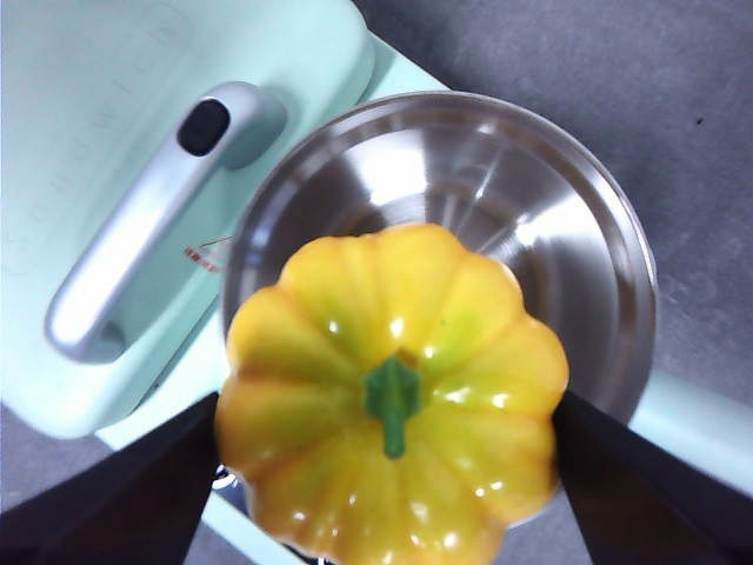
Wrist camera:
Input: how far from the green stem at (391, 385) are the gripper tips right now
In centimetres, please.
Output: 2.3 cm.
